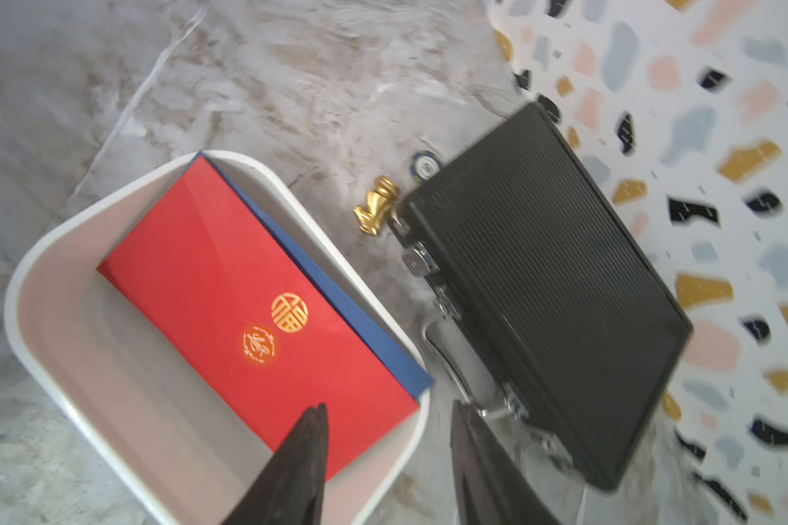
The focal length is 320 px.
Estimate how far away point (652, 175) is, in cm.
35.4
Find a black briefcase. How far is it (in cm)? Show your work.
Pixel: (542, 292)
Endpoints: (454, 159), (648, 422)
Apparent size = sqrt((648 - 454)^2 + (422 - 159)^2) = 327 px
True size ≈ 29.2 cm
Distance from the camera = focal length * true size / apparent size = 320 * 29.2 / 327 = 28.6 cm
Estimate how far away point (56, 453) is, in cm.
21.0
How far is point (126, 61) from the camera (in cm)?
27.2
